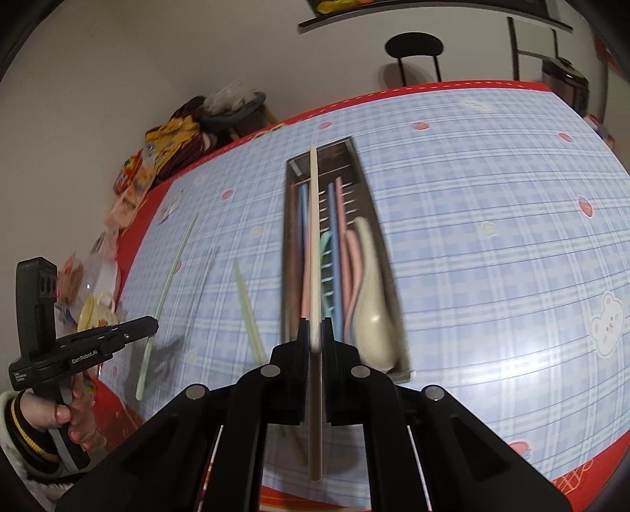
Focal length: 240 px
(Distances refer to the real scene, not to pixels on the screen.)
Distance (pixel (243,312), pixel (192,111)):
1078 mm
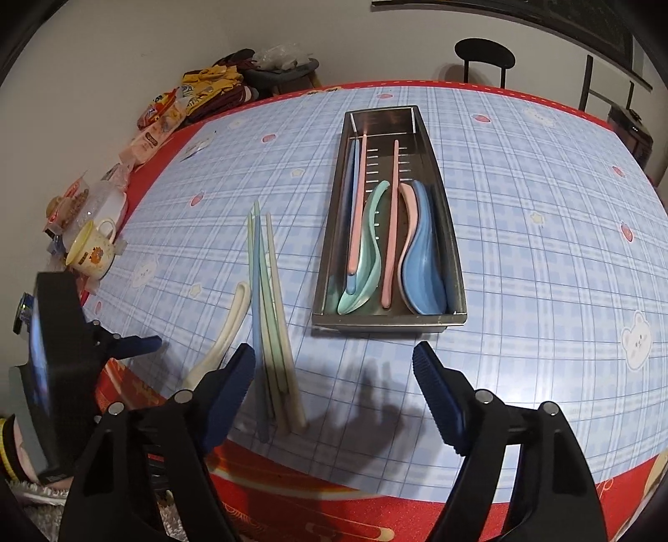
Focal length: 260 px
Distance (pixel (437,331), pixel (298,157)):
285 mm
